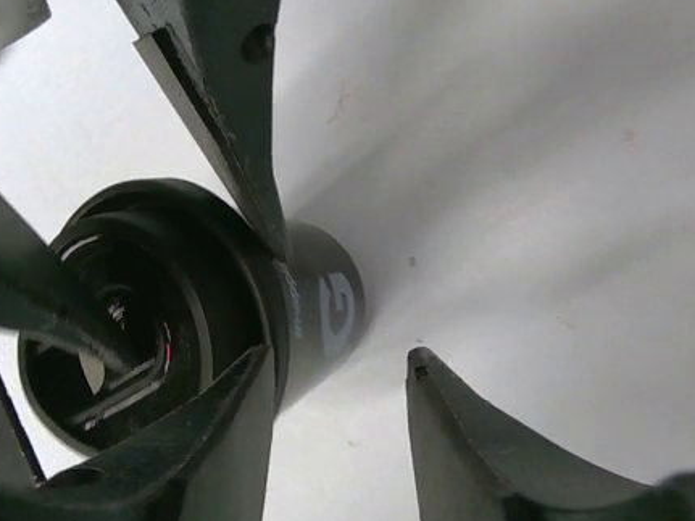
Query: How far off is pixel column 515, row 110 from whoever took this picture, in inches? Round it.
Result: About 9 in from the camera.
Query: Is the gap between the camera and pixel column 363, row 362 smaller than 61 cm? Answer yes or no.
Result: yes
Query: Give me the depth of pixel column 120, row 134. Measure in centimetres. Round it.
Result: Around 30 cm.
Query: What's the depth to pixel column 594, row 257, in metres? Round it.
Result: Approximately 0.21 m.
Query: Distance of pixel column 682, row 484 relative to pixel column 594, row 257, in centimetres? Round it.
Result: Estimated: 19 cm.
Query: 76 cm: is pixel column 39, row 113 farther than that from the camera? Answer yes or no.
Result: no
